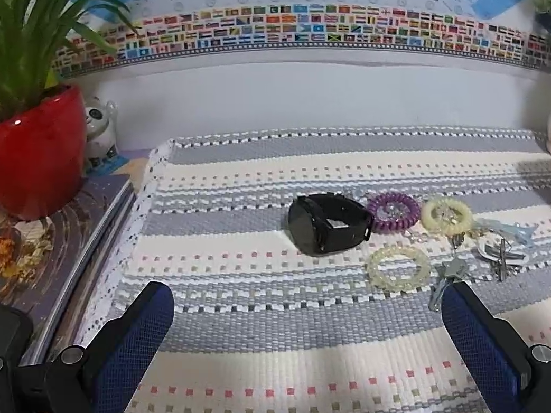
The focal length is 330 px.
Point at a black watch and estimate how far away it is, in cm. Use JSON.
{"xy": [310, 213], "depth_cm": 25.7}
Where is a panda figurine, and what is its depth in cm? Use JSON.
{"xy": [101, 146], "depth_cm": 38.6}
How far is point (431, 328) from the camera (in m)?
0.21
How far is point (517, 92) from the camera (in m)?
0.44
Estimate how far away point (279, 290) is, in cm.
24.2
